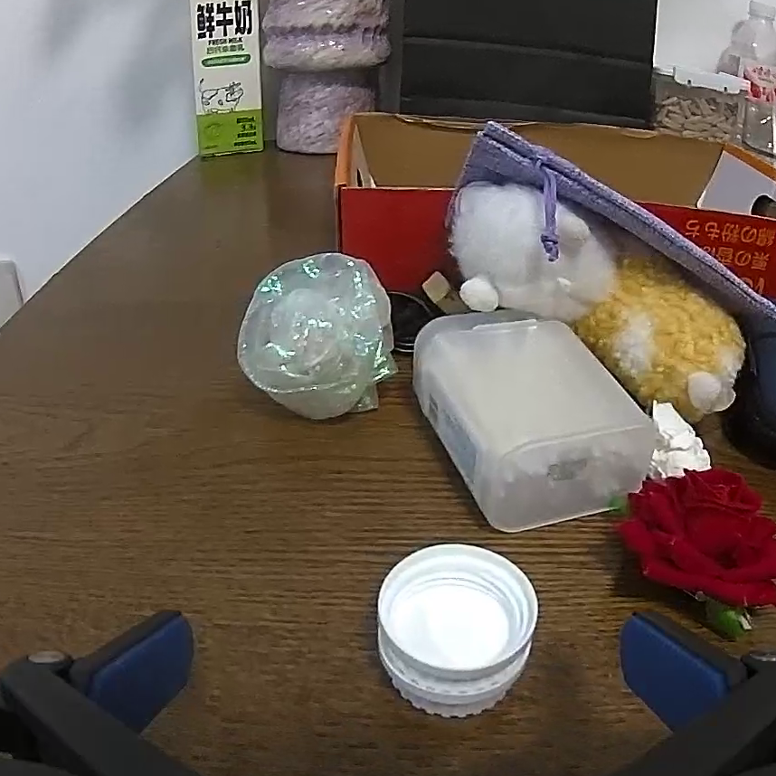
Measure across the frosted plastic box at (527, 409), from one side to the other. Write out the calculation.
True span ≈ 6.6 cm
Edges: (450, 455), (602, 366)
Span in pixels = √((602 − 450)² + (455 − 366)²) = 176 px
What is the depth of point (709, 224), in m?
0.326
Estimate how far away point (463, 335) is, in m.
0.256
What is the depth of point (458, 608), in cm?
17.4
